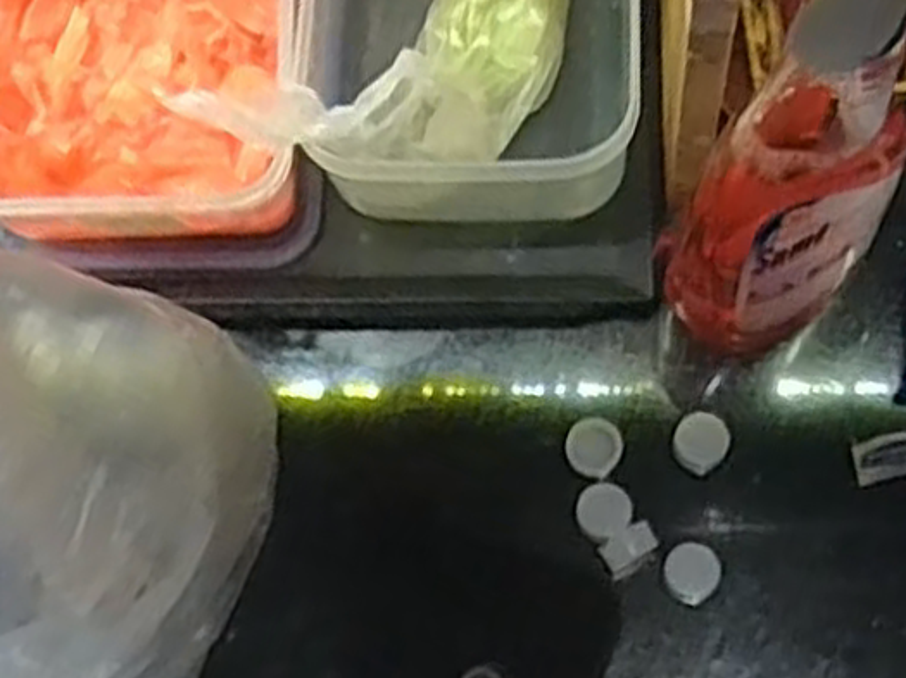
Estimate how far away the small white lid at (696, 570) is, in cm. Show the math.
Opposite edges: (692, 541), (692, 606)
Physical size ≈ 3.0 cm
Apparent size = 606 − 541 = 65 px
Focal length ≈ 1230 px
Depth = focal length × physical size ÷ apparent size = 1230 × 3.0 ÷ 65 = 56.8 cm
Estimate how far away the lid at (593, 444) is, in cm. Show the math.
Opposite edges: (593, 416), (593, 479)
Physical size ≈ 2.9 cm
Apparent size = 479 − 416 = 63 px
Depth = focal length × physical size ÷ apparent size = 1230 × 2.9 ÷ 63 = 56.6 cm
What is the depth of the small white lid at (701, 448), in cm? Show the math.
Opposite edges: (701, 411), (701, 477)
Physical size ≈ 3.1 cm
Apparent size = 477 − 411 = 66 px
Depth = focal length × physical size ÷ apparent size = 1230 × 3.1 ÷ 66 = 57.8 cm
